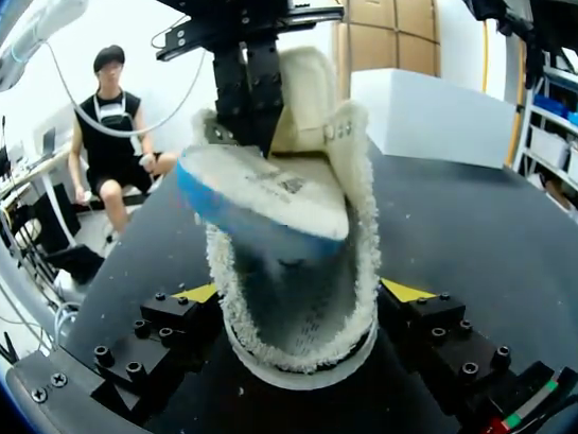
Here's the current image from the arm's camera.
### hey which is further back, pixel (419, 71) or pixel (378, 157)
Pixel (419, 71).

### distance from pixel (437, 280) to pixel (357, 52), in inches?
Around 57.5in.

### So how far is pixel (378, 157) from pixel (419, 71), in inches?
Around 54.9in.

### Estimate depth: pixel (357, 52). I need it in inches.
Around 42.3in.

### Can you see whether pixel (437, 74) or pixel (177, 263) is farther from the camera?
Pixel (437, 74).

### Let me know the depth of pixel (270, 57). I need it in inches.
Around 4.5in.

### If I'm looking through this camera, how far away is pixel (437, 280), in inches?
Around 5.0in.

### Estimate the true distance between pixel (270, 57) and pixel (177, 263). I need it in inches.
Around 6.3in.

